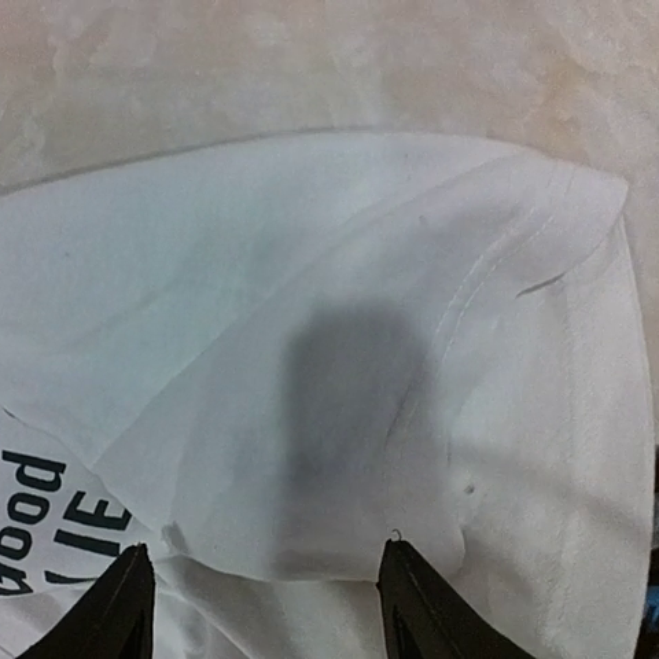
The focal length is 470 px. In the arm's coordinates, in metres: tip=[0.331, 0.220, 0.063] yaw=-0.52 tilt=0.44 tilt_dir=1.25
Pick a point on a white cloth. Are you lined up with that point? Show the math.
White cloth: at (304, 349)
Where the gripper would land: (277, 514)
Error right in the picture ~ 0.008 m
Error up in the picture ~ 0.046 m
Picture right, in the arm's axes = (cos(yaw), sin(yaw)) = (cos(-0.52), sin(-0.52)) = (0.868, -0.497)
Picture up, in the arm's axes = (-sin(yaw), cos(yaw)) = (0.497, 0.868)
Move = error right * picture right + error up * picture up = 0.008 * (0.868, -0.497) + 0.046 * (0.497, 0.868) = (0.030, 0.036) m
New position = tip + move = (0.331, 0.220) + (0.030, 0.036) = (0.361, 0.256) m
Distance to move = sqrt(0.030**2 + 0.036**2) = 0.047 m
Lined up (within 0.02 m)? 0.047 >= 0.02, so no
